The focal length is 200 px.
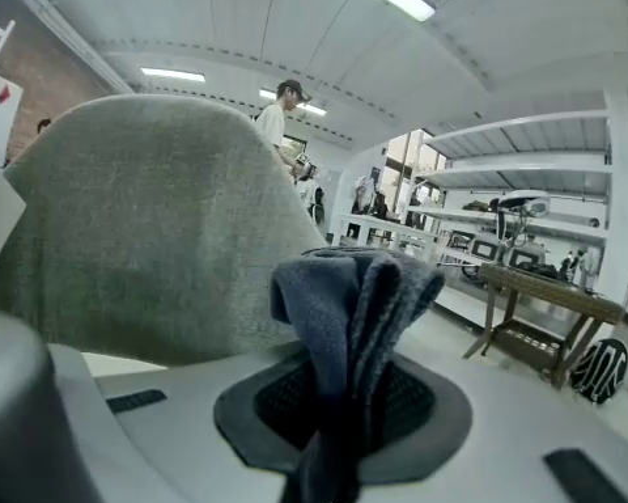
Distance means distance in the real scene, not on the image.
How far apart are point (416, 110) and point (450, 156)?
4.477 feet

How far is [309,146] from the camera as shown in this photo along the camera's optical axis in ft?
15.290

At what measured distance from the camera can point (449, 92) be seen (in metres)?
1.864

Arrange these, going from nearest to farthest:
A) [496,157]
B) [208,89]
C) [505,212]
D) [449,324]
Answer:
[505,212] < [449,324] < [496,157] < [208,89]

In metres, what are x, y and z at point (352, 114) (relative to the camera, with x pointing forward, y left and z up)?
(3.438, -0.705, 2.781)

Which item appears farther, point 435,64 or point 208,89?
point 208,89

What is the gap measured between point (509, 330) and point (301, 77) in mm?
3967

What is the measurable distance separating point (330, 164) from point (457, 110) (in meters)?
3.256

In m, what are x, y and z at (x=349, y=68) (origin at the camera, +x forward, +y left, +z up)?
(2.153, -0.415, 2.615)

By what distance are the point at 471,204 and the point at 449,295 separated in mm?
1001

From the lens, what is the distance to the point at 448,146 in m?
1.790

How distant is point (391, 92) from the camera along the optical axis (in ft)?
7.904

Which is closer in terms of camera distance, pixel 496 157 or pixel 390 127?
pixel 496 157

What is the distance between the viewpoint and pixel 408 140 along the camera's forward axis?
16.630ft

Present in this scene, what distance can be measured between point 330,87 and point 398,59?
4.425ft

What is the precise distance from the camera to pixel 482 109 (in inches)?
72.48

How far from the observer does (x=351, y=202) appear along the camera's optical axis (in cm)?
528.5

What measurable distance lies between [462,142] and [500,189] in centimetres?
66.6

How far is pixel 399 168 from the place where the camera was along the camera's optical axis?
5453mm

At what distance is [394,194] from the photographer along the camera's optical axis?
5.702 meters

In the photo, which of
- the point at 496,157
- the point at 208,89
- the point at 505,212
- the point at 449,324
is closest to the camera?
the point at 505,212

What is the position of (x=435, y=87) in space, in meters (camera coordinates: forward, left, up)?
(1.904, -1.605, 2.313)

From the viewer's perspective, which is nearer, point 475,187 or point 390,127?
point 475,187
